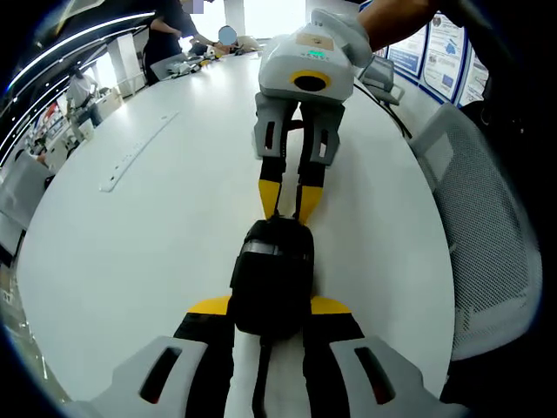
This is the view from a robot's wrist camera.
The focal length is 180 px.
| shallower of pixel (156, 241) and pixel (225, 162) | Pixel (156, 241) |
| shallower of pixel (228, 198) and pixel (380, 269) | Pixel (380, 269) |
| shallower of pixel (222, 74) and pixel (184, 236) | Pixel (184, 236) |
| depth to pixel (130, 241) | 193 mm |
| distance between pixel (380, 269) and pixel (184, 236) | 232 mm |
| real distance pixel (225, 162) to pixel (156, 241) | 156 mm |
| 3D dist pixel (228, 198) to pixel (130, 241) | 155 mm |
